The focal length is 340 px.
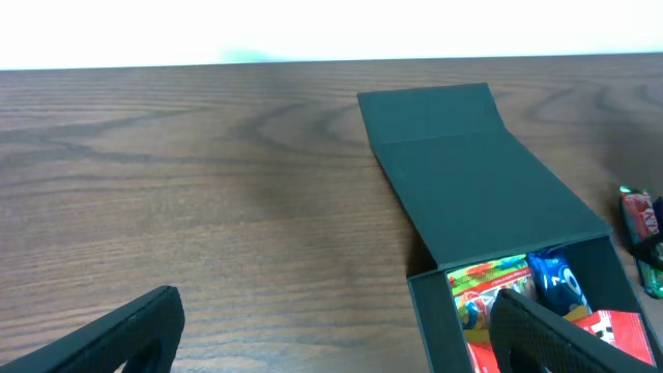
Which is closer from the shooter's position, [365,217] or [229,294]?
[229,294]

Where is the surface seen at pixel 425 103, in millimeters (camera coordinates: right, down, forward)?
(124, -114, 458)

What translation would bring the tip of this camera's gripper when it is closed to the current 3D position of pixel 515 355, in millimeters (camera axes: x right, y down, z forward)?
(46, 8, -12)

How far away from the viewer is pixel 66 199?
34.0 cm

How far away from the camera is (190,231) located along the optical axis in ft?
1.149

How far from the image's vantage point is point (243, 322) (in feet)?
1.081

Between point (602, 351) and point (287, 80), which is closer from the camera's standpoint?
point (602, 351)

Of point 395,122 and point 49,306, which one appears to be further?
point 395,122

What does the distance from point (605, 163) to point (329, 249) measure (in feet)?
1.388

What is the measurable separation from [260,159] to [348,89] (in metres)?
0.153

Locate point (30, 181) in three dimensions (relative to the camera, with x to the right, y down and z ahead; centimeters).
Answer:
(-31.1, -0.5, 34.0)

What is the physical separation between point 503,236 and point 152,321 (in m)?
0.320

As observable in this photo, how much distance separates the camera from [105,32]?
38.8 cm

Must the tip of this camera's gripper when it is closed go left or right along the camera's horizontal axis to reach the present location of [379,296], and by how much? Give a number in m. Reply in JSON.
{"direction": "right", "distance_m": 0.050}

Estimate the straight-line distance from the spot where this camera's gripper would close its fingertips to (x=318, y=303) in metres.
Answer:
0.267

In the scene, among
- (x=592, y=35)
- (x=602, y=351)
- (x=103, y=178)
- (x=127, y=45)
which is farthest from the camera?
(x=592, y=35)

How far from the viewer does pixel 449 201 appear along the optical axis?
355 mm

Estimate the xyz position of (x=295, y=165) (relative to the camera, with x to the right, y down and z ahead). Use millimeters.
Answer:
(-45, -26, 396)

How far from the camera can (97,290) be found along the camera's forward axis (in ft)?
1.041

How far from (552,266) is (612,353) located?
355 mm

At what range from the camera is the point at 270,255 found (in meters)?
0.356

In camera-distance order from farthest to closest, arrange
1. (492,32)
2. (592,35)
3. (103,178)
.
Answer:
(592,35) → (492,32) → (103,178)

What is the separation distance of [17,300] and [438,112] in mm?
501

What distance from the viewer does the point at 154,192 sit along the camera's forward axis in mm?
358

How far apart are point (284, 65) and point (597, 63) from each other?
51.3cm

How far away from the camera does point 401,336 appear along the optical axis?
13.80 inches

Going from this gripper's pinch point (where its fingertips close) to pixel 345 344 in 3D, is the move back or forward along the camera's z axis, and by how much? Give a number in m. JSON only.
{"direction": "forward", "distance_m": 0.243}
